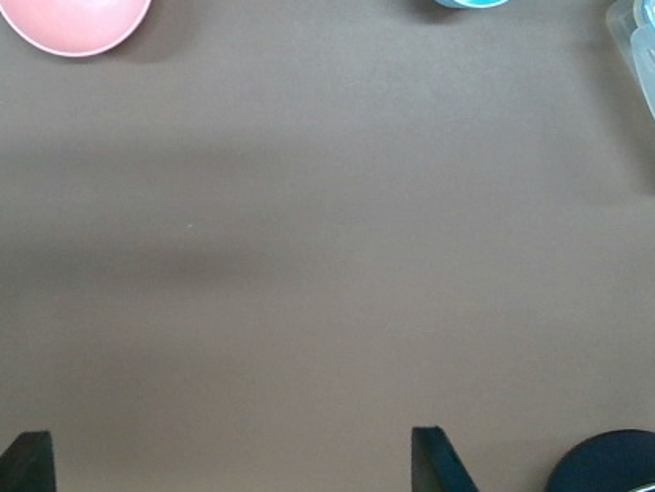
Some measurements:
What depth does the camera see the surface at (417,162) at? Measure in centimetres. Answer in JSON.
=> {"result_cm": 54.6}
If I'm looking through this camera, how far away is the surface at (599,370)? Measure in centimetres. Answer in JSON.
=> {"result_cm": 60.3}
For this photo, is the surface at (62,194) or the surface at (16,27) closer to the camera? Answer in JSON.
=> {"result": "surface at (16,27)"}
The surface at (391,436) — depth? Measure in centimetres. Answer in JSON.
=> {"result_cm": 61.6}
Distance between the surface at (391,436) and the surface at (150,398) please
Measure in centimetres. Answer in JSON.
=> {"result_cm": 24.2}
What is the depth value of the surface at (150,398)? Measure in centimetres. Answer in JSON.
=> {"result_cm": 59.8}
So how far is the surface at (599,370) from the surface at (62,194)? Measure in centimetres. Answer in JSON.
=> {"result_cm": 53.1}
